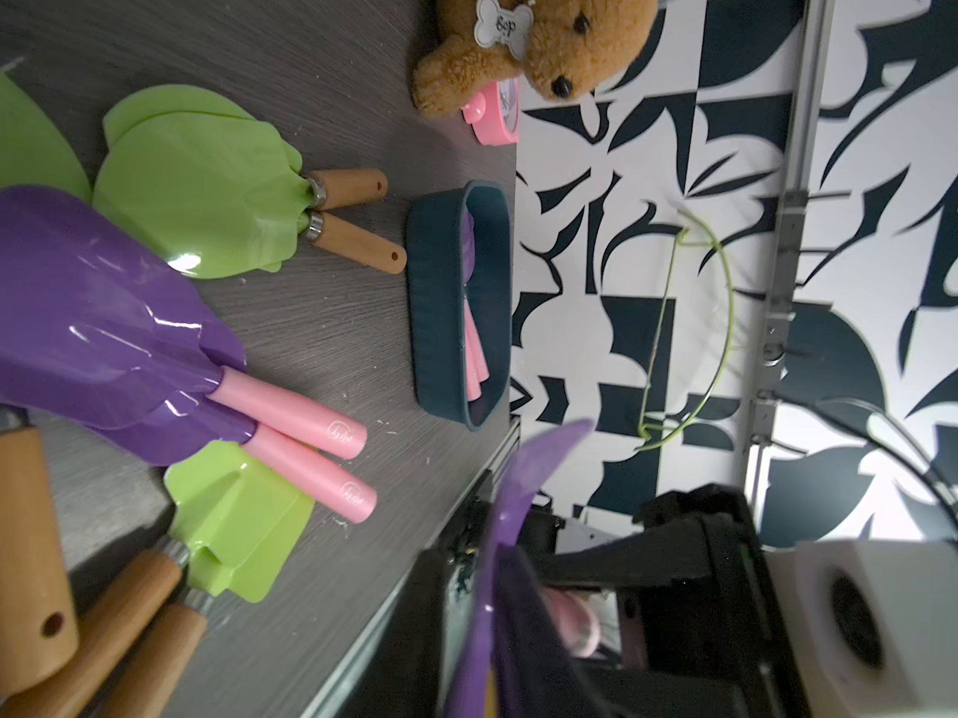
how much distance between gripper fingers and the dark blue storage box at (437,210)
31.5 centimeters

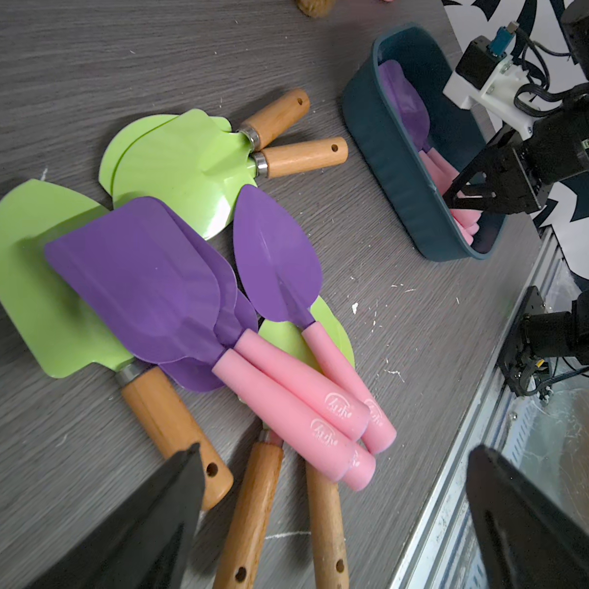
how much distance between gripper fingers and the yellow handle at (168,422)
12.2 centimeters

